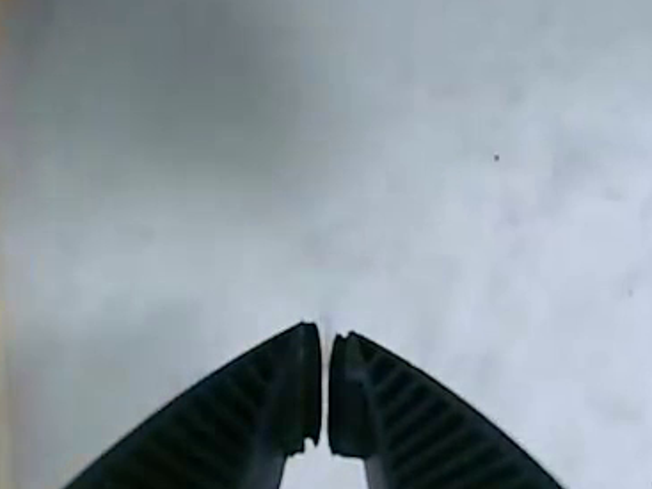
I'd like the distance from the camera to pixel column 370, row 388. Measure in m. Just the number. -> 0.117
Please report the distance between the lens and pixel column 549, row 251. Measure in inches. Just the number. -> 6.3
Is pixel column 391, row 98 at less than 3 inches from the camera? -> no
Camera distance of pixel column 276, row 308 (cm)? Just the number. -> 16.6
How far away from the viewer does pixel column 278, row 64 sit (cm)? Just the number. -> 15.7
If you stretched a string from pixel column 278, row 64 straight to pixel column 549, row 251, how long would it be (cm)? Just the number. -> 6.5
